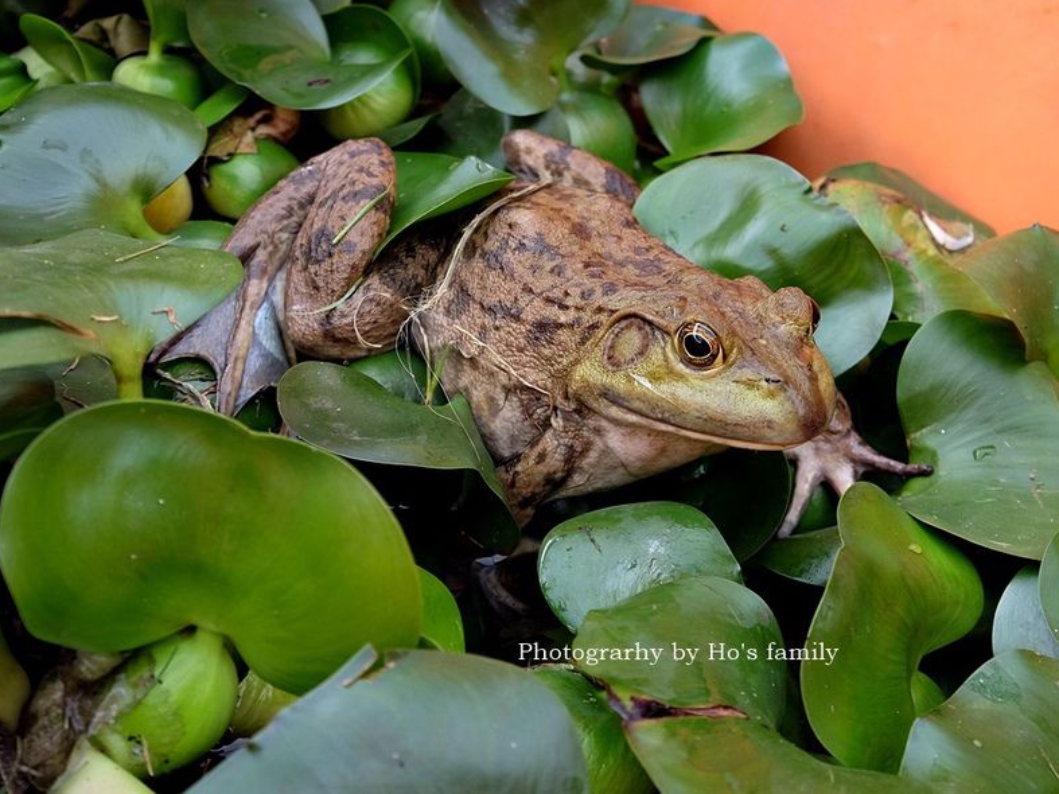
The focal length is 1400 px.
camera-to-water hyacinth leaf near (x=201, y=541) distance (cm) ... 28
measured distance the water hyacinth leaf near (x=201, y=541) to point (x=693, y=645) (cm) ... 11
farther-by point (x=119, y=213) vs point (x=693, y=645) (cm) ... 7
